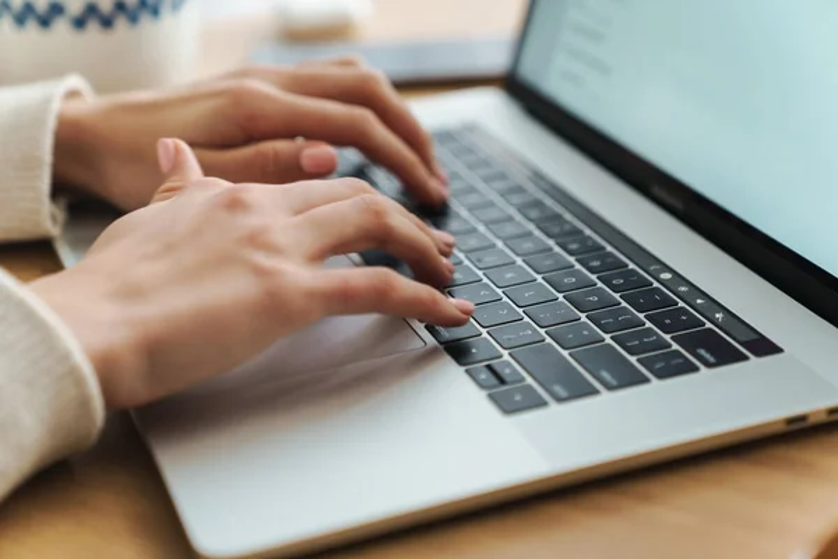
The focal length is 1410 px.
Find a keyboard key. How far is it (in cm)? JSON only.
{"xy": [553, 372], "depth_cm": 52.9}
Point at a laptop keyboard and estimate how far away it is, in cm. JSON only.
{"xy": [559, 289], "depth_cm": 59.0}
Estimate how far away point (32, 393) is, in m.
0.47
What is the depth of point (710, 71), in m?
0.65
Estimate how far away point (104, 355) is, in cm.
48.3
